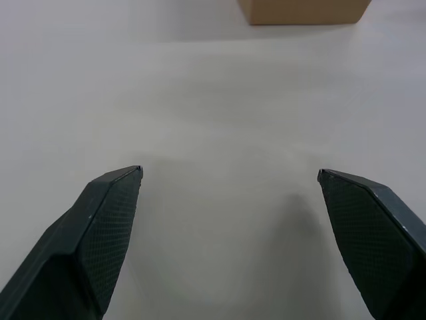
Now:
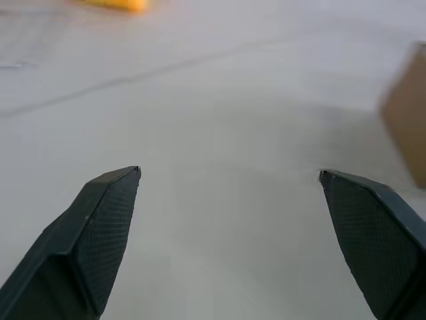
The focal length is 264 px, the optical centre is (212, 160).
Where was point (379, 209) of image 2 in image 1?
on the gripper
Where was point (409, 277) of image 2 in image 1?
on the gripper
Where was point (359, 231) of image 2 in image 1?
on the gripper
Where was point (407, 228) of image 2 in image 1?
on the gripper
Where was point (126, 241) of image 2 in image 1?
on the gripper
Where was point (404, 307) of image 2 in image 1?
on the gripper
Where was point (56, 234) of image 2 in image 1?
on the gripper
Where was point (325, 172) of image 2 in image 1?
on the gripper
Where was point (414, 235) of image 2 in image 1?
on the gripper
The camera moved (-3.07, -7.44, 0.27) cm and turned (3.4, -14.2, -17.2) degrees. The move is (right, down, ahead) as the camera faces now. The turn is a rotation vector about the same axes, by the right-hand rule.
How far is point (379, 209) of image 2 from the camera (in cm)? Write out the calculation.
In image 1: it moves with the camera, so can't triangulate
Depth by eye ≈ 6.7 cm
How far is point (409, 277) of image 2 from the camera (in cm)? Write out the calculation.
In image 1: it moves with the camera, so can't triangulate
Depth by eye ≈ 5.8 cm
